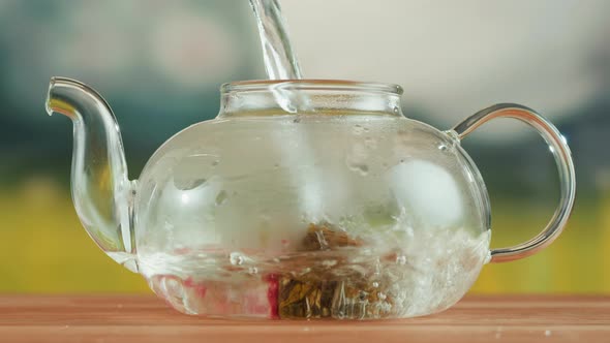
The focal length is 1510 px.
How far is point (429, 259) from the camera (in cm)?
56.6
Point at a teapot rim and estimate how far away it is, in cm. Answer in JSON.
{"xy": [311, 85], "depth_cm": 57.4}
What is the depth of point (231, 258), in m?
0.553
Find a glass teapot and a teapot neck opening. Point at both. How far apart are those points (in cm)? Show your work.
Glass teapot: at (299, 201), depth ≈ 54.9 cm
Teapot neck opening: at (309, 98), depth ≈ 57.7 cm
Offset across the image ≈ 3.9 cm
Depth offset = 57.7 - 54.9 = 2.8 cm
Straight-line distance = sqrt(offset across the image^2 + depth offset^2) = sqrt(3.9^2 + 2.8^2) = 4.8 cm
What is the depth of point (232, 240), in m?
0.551
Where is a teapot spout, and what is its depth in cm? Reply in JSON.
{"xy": [98, 168], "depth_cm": 60.0}
